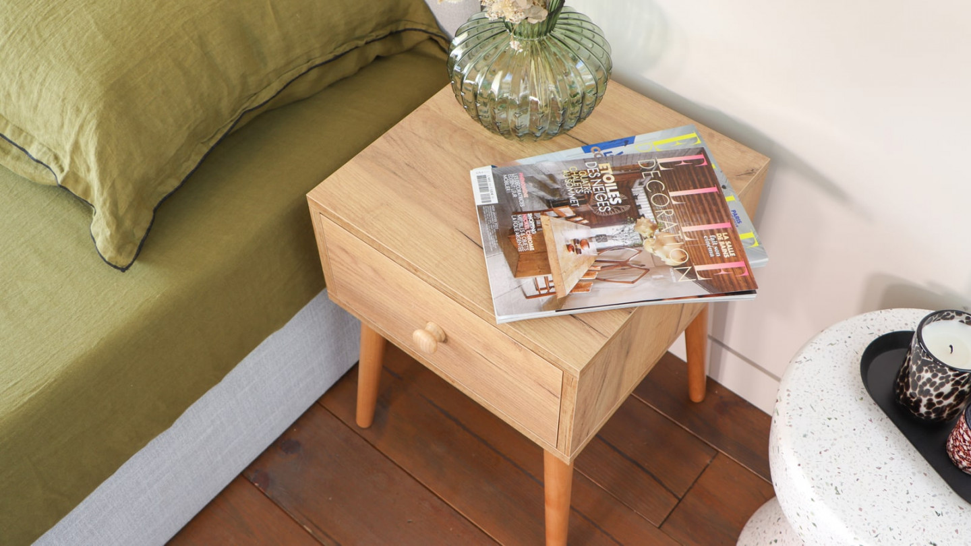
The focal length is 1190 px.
distance from the tapered wooden table leg seen at column 369, row 374 to the magazine seen at column 608, row 232 is roughly 1.5 ft
The camera sees the nightstand tabletop at a depth of 4.1 ft.
Of the magazine seen at column 608, row 232 and the tapered wooden table leg seen at column 369, row 374, the camera is farther from the tapered wooden table leg.
The distance between the lens and pixel column 582, row 331 is 3.9 ft.
Measured point to point, the nightstand tabletop seen at column 452, row 260 and pixel column 50, row 302 are 1.5 ft apart.
Relative to the camera, the drawer sits at a depth of 4.1 ft.
Pixel column 50, row 302 sits 4.3 ft from the camera.
